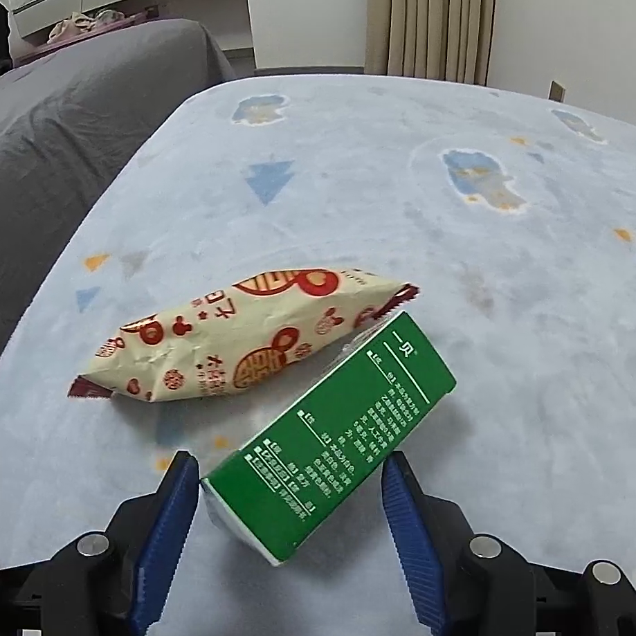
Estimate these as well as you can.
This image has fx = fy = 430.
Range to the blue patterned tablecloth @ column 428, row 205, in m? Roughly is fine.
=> 0.23 meters
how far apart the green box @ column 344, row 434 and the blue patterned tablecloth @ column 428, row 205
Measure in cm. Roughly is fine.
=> 18 centimeters
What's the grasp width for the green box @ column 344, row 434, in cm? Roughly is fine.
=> 3 centimeters
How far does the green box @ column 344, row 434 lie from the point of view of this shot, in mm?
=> 113 millimeters
